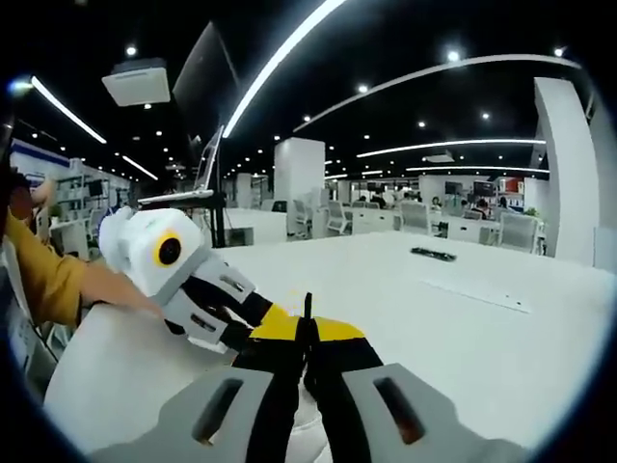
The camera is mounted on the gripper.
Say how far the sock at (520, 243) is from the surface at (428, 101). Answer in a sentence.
I can't find the sock in this picture.
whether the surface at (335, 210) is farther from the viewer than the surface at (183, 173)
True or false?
False
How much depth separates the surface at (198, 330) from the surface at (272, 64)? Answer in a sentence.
Behind the surface at (198, 330), at a greater camera distance, sits the surface at (272, 64), by 1.63 m.
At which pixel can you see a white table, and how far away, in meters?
(454, 328), 0.19 m
